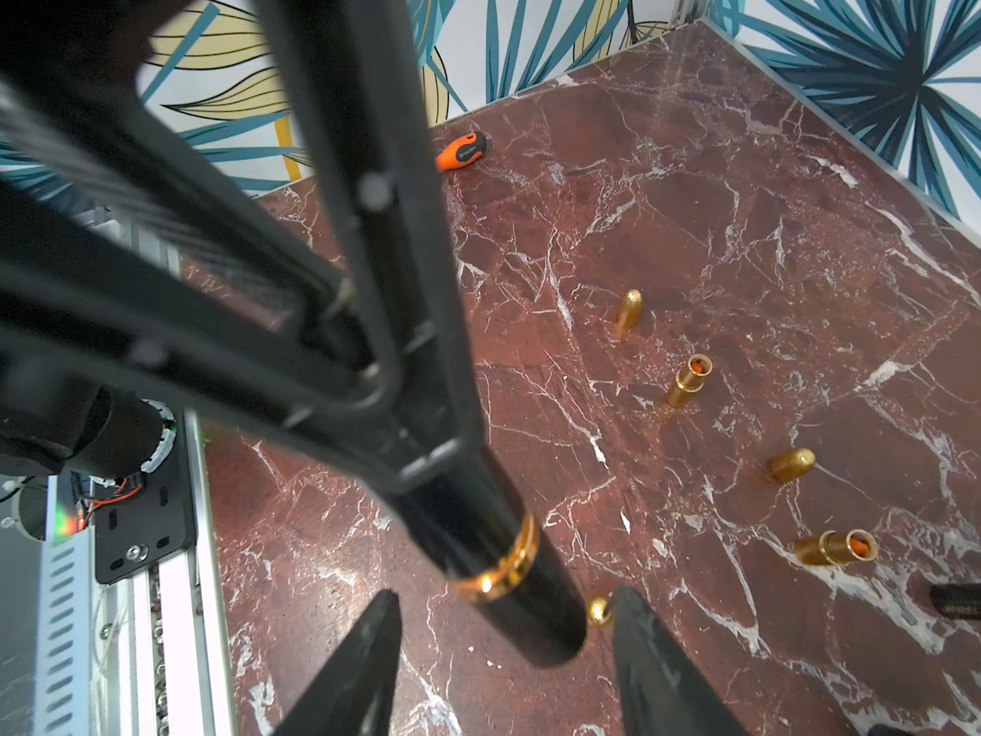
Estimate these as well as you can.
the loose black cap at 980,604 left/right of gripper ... Right
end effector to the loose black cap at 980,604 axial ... 11 centimeters
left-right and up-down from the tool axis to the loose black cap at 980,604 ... 28 centimeters to the right, 14 centimeters down
